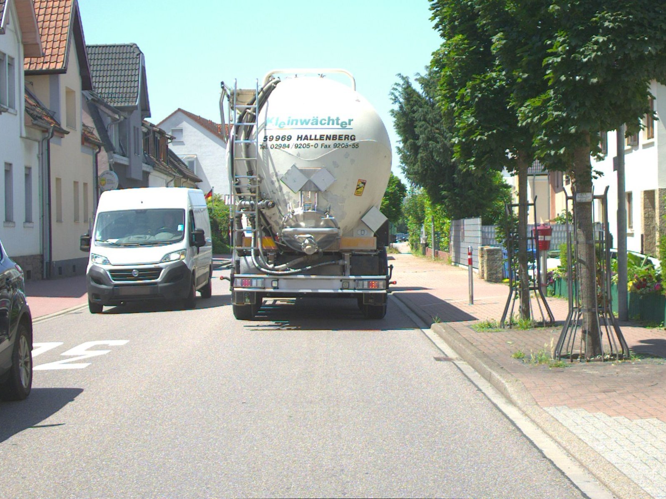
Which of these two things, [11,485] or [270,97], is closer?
[11,485]

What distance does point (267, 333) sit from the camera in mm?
20222

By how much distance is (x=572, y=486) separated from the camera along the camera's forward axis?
827cm

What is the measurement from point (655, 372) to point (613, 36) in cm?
313

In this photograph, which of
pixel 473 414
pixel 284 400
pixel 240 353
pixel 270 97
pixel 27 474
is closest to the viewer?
pixel 27 474

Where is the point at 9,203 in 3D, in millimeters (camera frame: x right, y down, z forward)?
(-8239, -1168, 36394)

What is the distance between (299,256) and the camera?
21.3m

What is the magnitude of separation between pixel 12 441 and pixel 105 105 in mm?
45690

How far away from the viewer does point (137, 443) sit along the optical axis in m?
9.99

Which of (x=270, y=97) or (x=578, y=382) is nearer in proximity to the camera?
(x=578, y=382)

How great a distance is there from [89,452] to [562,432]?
340 cm

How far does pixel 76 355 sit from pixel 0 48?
2021 centimetres

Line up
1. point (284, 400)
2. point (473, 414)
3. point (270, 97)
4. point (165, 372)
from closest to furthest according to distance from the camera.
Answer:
point (473, 414) → point (284, 400) → point (165, 372) → point (270, 97)

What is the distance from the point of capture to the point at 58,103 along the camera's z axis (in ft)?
145

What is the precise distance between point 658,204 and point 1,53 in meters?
20.6

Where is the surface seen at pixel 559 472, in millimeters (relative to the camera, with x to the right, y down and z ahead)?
(1394, 1367, 8789)

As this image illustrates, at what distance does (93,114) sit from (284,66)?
27.9 m

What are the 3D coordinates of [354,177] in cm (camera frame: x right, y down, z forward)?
(32, -104, 2067)

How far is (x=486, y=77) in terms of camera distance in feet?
61.6

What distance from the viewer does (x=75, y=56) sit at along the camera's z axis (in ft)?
145

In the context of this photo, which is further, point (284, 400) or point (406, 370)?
point (406, 370)

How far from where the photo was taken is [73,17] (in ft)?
149

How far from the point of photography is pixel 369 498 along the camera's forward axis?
7.95 meters
